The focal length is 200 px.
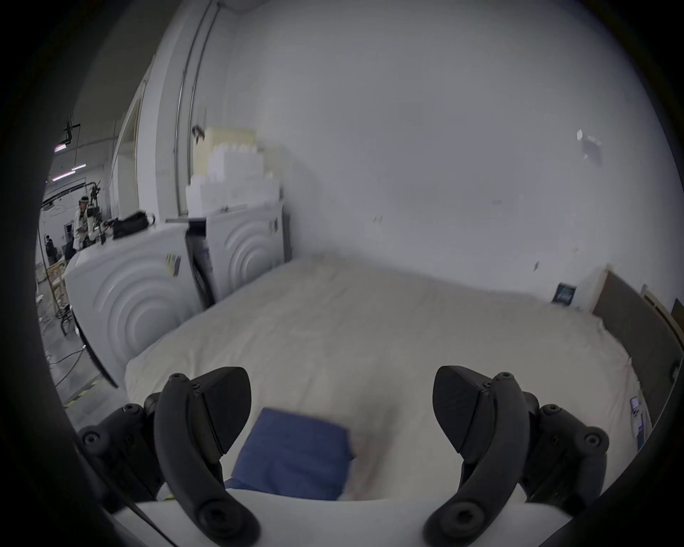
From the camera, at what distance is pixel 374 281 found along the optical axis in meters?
0.975

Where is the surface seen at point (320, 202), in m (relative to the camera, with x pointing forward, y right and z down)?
(1.236, -0.139, -0.462)

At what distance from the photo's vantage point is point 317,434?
0.988 feet

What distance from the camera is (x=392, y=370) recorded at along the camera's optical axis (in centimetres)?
49.8

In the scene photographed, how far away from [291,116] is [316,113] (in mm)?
207

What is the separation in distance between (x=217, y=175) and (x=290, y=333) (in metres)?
0.851

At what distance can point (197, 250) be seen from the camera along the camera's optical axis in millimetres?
817

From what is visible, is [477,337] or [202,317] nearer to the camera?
[477,337]

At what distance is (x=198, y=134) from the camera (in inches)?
31.75

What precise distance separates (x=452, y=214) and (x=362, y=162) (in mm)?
576

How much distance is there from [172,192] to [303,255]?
1.199 meters

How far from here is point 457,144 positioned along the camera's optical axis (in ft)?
2.551

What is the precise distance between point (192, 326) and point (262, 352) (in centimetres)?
32.9

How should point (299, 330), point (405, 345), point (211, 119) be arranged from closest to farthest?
point (405, 345) → point (299, 330) → point (211, 119)

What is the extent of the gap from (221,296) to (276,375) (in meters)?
0.635

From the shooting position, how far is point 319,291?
0.868 m

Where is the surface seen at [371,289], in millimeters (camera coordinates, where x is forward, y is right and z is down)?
(905, 131, 69)

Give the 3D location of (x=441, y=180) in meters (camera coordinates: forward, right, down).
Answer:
(0.893, 0.515, -0.487)

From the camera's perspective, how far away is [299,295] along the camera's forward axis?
832 mm

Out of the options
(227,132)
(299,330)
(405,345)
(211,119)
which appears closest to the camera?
(405,345)

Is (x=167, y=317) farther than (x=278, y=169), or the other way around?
(x=278, y=169)

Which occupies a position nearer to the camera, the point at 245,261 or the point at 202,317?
the point at 202,317

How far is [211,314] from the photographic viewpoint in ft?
2.200
